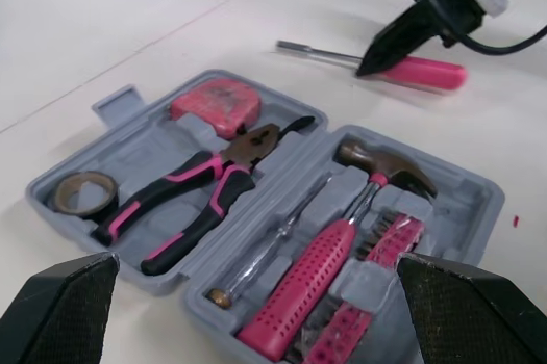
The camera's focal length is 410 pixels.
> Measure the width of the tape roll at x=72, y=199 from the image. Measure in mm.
43mm.
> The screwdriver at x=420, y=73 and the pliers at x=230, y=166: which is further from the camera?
The screwdriver.
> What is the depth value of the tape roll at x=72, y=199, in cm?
26.6cm.
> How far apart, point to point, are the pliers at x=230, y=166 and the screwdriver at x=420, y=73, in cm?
22.0cm.
